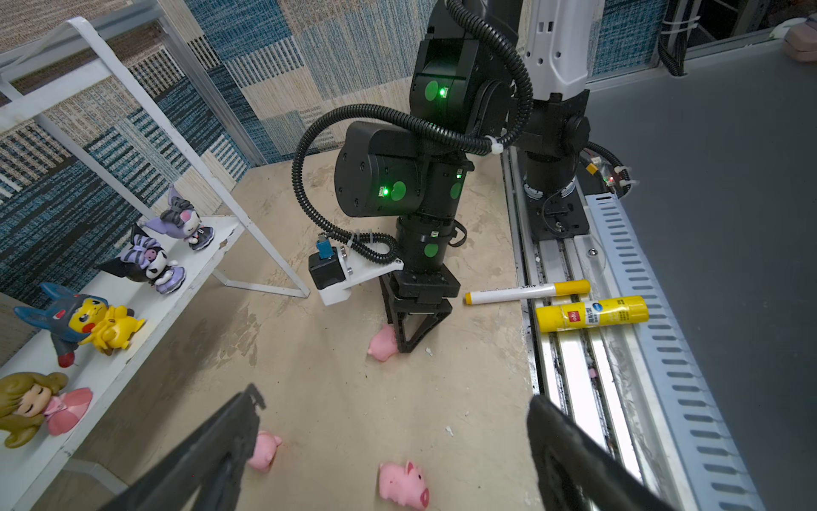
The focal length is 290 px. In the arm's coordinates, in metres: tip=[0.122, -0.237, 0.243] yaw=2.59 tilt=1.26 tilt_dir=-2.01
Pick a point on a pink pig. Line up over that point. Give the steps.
Pink pig: pixel (401, 481)
Spot straight below the gripper: (478, 494)
Error right in the image ~ -0.060 m
Error up in the image ~ 0.009 m
Image right, in the arm's axes = (cos(yaw), sin(yaw)) = (cos(2.59), sin(2.59)) = (-0.852, 0.524)
Image up, in the arm's axes = (-sin(yaw), cos(yaw)) = (-0.524, -0.852)
Move = error right * image right + error up * image up = -0.060 * (-0.852, 0.524) + 0.009 * (-0.524, -0.852) = (0.046, -0.039) m
New position = tip + move = (0.122, -0.237) + (0.046, -0.039) = (0.168, -0.276) m
Length of the move = sqrt(0.046**2 + (-0.039)**2) = 0.060 m
Lined up to begin with (within 0.02 m)? 0.060 >= 0.02, so no
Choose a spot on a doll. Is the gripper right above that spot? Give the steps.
Doll: pixel (177, 222)
Spot straight below the gripper: (478, 494)
Error right in the image ~ -0.238 m
Error up in the image ~ 0.199 m
Image right, in the arm's axes = (cos(yaw), sin(yaw)) = (cos(2.59), sin(2.59)) = (-0.852, 0.524)
Image up, in the arm's axes = (-sin(yaw), cos(yaw)) = (-0.524, -0.852)
Move = error right * image right + error up * image up = -0.238 * (-0.852, 0.524) + 0.199 * (-0.524, -0.852) = (0.098, -0.294) m
New position = tip + move = (0.122, -0.237) + (0.098, -0.294) = (0.220, -0.531) m
Length of the move = sqrt(0.098**2 + (-0.294)**2) = 0.310 m
Lined up (within 0.02 m)? 0.310 >= 0.02, so no
